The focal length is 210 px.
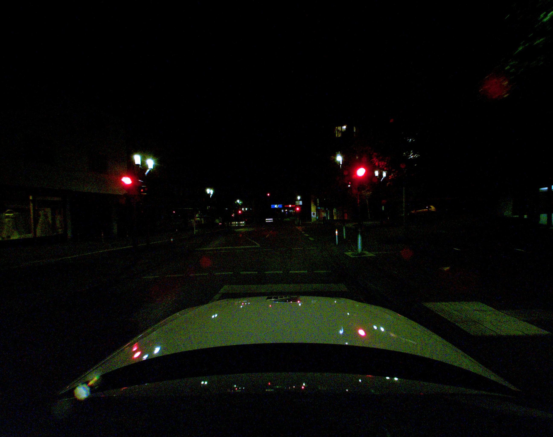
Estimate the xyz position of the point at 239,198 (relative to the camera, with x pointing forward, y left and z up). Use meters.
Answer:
(39.57, 7.77, 3.55)

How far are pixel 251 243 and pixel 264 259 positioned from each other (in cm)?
508

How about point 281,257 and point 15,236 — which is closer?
point 281,257

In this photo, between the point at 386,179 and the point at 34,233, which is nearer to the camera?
the point at 386,179

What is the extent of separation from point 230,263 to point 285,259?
190cm

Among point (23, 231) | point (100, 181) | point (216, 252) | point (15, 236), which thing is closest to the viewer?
point (216, 252)

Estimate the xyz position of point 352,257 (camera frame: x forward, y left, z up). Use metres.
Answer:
(7.28, -2.54, -1.40)

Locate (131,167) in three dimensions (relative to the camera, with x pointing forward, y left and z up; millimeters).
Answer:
(7816, 5631, 1853)

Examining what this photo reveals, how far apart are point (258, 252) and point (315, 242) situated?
163 inches

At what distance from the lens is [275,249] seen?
9768mm

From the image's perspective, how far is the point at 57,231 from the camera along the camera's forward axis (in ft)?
45.0

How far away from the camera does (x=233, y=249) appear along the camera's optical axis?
1036 centimetres

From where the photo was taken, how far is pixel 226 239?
16.4 meters

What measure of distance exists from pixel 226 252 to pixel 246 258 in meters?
2.20

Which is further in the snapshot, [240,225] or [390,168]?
[240,225]

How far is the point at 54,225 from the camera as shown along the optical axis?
13.7 metres

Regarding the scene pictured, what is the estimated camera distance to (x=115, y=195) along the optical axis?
1768cm

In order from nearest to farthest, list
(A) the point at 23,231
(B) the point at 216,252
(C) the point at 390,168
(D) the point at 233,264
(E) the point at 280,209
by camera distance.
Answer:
(C) the point at 390,168, (D) the point at 233,264, (B) the point at 216,252, (A) the point at 23,231, (E) the point at 280,209

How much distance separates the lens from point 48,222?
13.4 meters

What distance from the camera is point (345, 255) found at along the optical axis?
24.8 feet

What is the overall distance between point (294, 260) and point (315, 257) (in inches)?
34.7

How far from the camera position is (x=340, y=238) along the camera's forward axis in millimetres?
12844

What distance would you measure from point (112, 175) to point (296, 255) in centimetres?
1714
